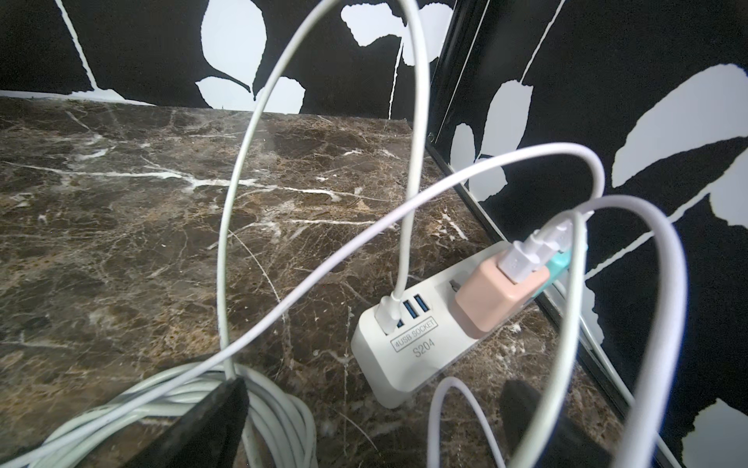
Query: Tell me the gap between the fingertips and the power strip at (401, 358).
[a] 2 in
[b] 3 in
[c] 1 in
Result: a
